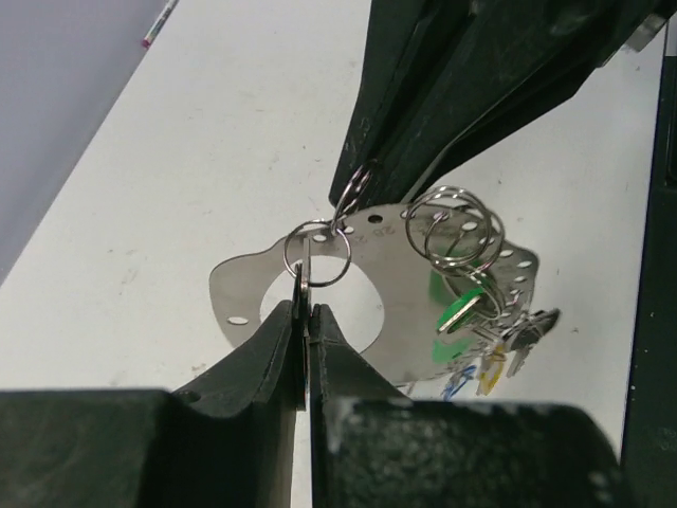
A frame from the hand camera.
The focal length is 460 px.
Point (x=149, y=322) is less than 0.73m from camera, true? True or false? true
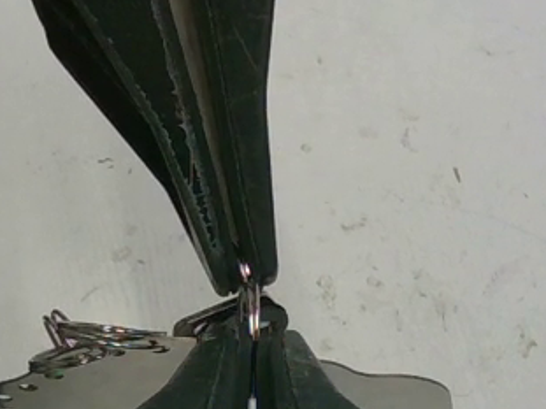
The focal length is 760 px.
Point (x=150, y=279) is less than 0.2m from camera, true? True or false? false
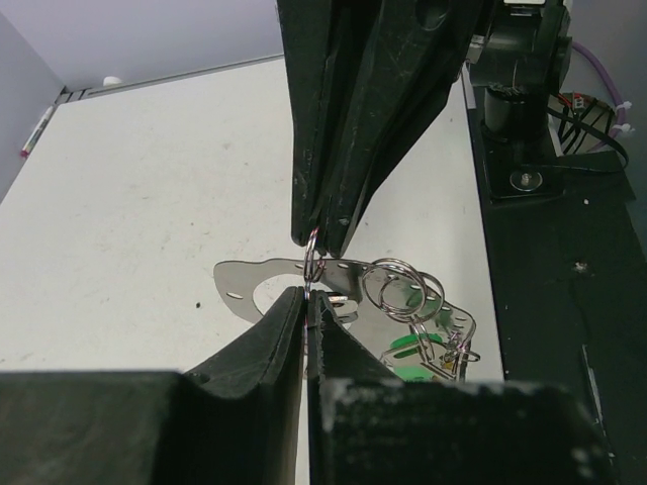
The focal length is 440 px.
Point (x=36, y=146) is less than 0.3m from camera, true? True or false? false
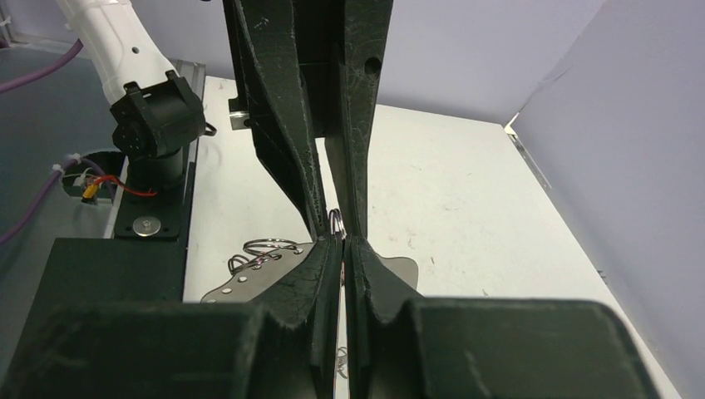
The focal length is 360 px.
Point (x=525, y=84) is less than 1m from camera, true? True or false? true
